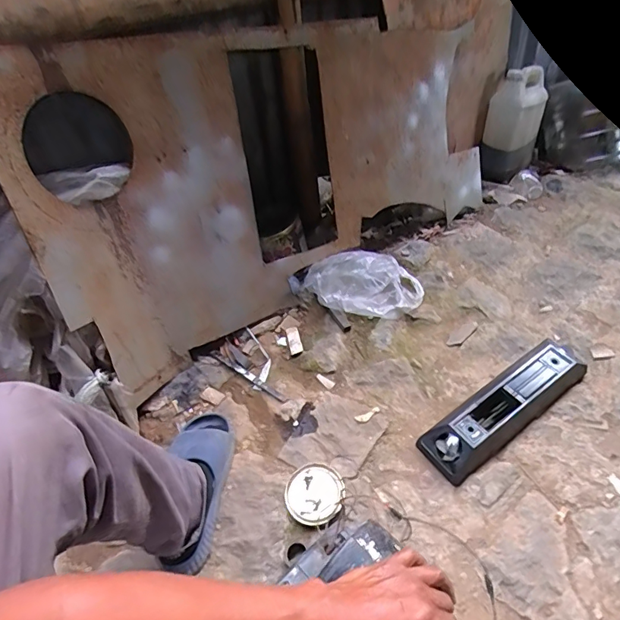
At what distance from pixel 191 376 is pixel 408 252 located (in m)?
0.66

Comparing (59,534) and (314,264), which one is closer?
(59,534)

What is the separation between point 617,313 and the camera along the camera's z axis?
3.465 ft

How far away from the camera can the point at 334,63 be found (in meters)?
0.99

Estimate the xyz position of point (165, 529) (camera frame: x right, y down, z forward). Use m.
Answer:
(-0.198, 0.300, 0.632)

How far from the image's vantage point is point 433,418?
93.1 centimetres

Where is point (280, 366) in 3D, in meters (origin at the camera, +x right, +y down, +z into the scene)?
(-0.066, 0.127, 1.024)

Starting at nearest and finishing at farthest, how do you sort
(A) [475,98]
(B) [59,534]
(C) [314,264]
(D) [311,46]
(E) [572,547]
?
(B) [59,534] < (E) [572,547] < (D) [311,46] < (C) [314,264] < (A) [475,98]

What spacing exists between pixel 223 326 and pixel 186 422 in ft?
0.75

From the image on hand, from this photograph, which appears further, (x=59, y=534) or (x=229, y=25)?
(x=229, y=25)

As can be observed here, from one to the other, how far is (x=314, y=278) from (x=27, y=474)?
811 mm

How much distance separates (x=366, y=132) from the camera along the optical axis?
1.09 m

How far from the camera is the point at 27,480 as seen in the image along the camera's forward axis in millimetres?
361

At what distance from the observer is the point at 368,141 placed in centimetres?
110.9

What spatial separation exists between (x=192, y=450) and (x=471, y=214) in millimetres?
1034

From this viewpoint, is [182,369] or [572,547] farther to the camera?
[182,369]

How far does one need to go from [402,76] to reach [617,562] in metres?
1.08

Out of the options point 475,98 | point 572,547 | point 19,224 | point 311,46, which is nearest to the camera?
point 19,224

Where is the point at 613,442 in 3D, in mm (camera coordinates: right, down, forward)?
(575, 251, 868)

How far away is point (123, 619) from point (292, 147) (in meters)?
1.06

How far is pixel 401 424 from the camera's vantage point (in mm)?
919

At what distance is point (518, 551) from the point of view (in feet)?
2.45

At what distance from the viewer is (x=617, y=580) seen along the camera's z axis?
0.72 m
